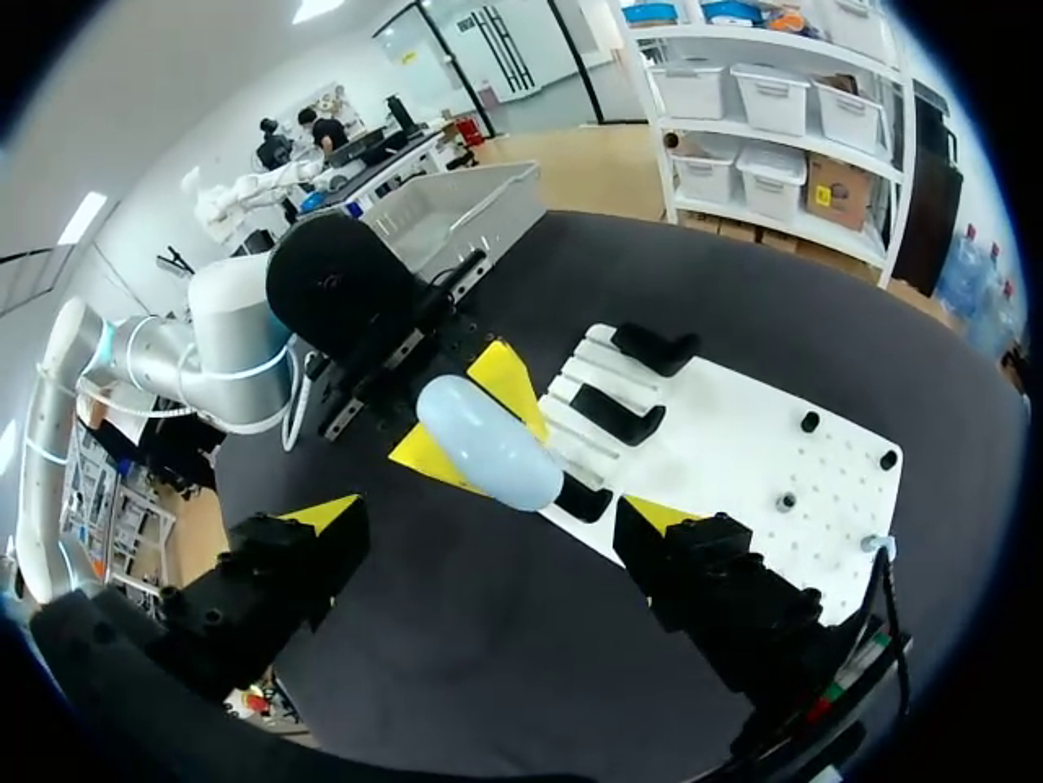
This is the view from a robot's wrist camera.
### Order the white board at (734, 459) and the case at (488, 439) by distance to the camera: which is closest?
The case

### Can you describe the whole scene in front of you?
I'm looking through a wide fisheye view at a dark-covered table, where another robot arm's gripper with yellow fingertips is holding a smooth, pale blue rounded object beside a white panel with black bent pieces and small pegs. My own black gripper with yellow tips is open in the foreground. Behind the table is a bright lab with a grey crate, storage shelving, a workbench with equipment and a person in dark clothing.

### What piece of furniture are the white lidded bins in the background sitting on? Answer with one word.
Shelf

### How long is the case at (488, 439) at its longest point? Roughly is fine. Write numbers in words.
Six centimetres

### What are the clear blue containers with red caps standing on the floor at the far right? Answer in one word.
Bottles

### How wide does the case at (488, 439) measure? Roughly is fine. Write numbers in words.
Two centimetres

